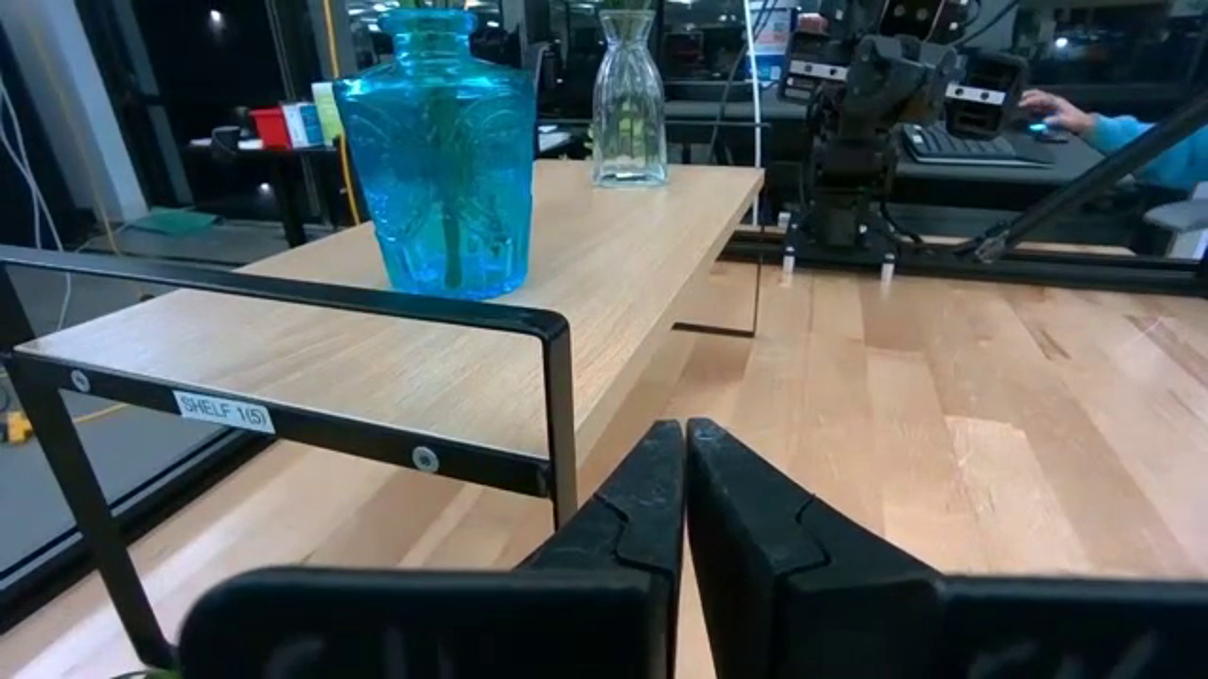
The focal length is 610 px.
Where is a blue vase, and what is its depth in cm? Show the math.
Position in the image: (438, 110)
Edge pixels: (352, 154), (533, 154)
Size in pixels = 533 - 352 = 181 px
True size ≈ 6.6 cm
Distance from the camera = focal length * true size / size in pixels = 610 * 6.6 / 181 = 22.2 cm
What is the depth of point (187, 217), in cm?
362.0
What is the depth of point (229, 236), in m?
3.530
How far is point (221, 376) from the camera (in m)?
0.191
